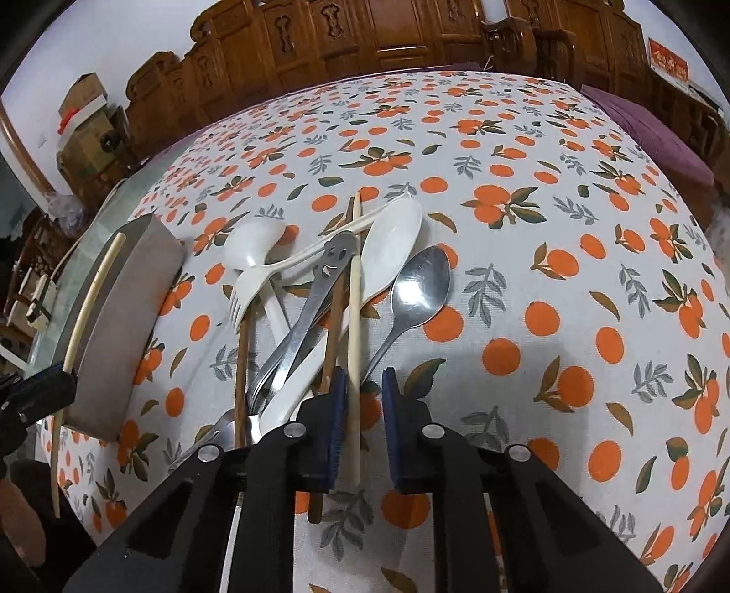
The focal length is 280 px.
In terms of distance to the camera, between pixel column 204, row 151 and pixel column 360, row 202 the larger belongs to pixel column 204, row 151.
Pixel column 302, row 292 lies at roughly 170 millimetres from the camera.
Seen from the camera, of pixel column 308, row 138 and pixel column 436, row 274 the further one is pixel column 308, row 138.
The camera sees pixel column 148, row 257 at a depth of 185 millimetres.
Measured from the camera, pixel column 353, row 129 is 280 millimetres away.
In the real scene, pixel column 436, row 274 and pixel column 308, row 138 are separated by 271 millimetres, point to point.
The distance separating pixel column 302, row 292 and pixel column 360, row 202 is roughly 83 millimetres.
